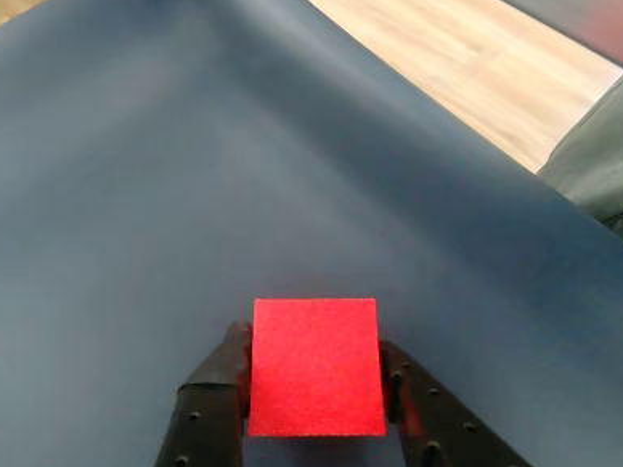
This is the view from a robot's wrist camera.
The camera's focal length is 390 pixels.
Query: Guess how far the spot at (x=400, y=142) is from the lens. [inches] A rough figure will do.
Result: 7 in
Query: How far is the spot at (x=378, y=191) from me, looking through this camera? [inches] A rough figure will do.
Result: 7 in
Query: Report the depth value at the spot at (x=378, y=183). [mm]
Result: 171 mm
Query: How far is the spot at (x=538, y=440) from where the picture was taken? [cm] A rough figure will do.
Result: 13 cm
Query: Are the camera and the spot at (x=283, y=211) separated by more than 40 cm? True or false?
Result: False
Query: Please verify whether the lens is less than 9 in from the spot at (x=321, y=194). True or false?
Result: True
